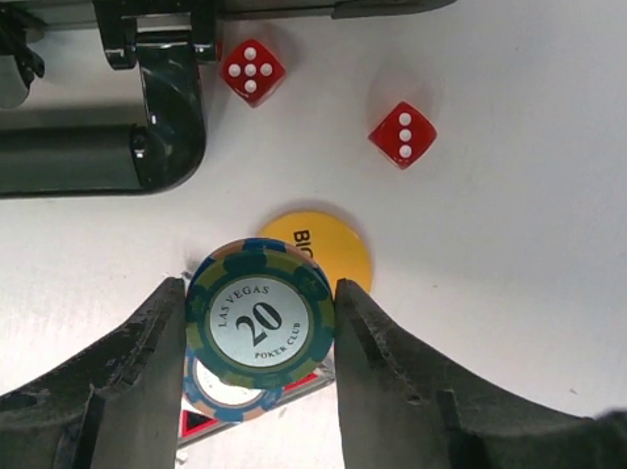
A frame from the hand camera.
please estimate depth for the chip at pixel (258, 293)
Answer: The depth is 5.5in.
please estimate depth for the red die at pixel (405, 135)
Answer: The depth is 7.5in.
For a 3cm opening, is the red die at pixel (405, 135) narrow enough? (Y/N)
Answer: Y
